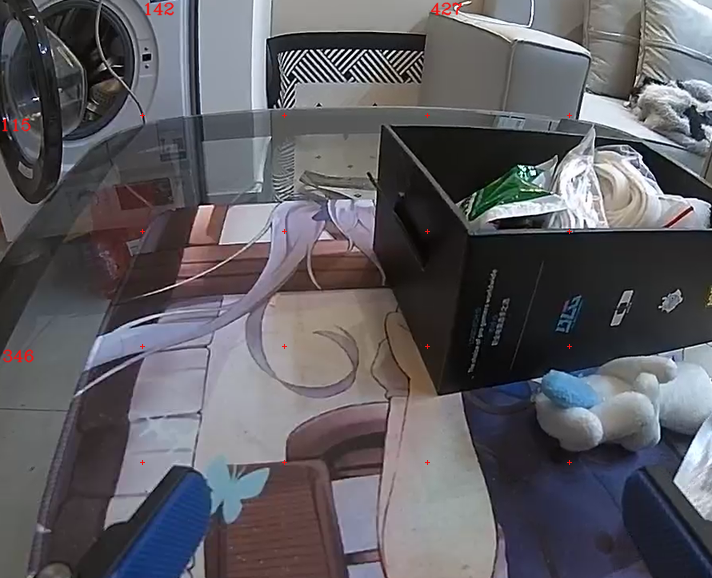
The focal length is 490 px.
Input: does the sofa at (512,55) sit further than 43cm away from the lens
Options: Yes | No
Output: Yes
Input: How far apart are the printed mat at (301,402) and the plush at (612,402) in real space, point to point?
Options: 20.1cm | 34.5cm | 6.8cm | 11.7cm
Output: 11.7cm
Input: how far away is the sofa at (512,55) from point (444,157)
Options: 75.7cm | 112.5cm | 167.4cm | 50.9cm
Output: 75.7cm
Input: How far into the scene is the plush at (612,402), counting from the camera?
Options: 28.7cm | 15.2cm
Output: 15.2cm
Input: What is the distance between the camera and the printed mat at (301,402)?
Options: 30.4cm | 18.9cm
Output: 18.9cm
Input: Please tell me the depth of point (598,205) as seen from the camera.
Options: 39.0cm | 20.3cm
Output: 20.3cm
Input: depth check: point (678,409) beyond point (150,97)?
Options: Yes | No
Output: No
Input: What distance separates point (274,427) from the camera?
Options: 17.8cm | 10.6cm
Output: 17.8cm
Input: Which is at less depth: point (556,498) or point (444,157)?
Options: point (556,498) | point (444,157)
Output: point (556,498)
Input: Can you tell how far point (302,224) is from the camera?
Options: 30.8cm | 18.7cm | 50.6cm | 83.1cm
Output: 30.8cm
